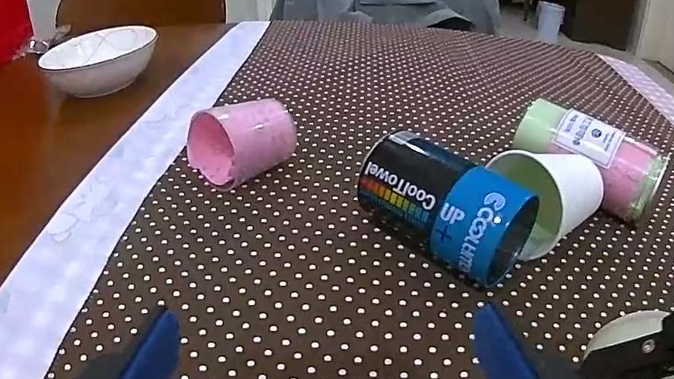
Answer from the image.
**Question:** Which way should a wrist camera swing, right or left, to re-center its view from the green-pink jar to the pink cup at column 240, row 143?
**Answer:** left

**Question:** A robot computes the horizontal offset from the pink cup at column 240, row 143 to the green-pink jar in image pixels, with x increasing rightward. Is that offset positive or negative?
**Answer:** positive

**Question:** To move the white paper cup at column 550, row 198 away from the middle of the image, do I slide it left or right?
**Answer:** right

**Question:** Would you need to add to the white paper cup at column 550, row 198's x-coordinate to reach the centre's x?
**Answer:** no

